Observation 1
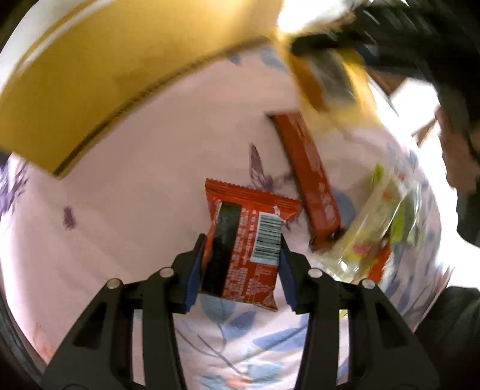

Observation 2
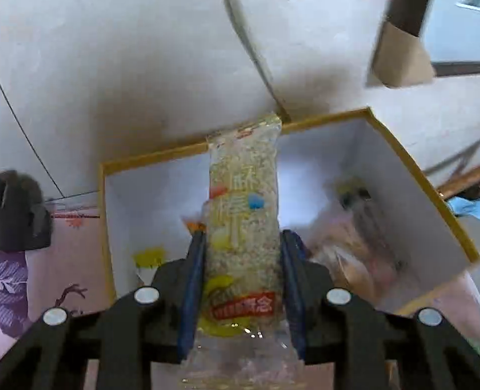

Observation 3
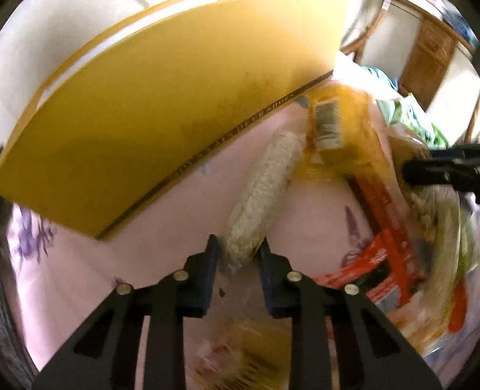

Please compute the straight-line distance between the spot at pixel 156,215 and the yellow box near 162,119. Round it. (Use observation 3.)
Looks like 0.08 meters.

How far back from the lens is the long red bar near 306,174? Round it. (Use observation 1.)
Around 0.13 meters.

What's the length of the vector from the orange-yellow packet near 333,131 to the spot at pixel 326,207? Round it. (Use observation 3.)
Approximately 0.06 meters.

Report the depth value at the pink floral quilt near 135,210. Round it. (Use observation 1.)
0.11 meters or so.

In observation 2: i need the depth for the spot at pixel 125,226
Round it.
Approximately 0.33 meters.

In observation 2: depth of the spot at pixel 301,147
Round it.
0.36 meters, roughly.

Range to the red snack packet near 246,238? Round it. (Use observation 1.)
Its depth is about 0.10 meters.

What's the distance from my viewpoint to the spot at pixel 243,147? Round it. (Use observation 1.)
Close to 0.13 meters.

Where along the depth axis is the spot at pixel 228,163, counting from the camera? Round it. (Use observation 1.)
I'd say 0.13 meters.

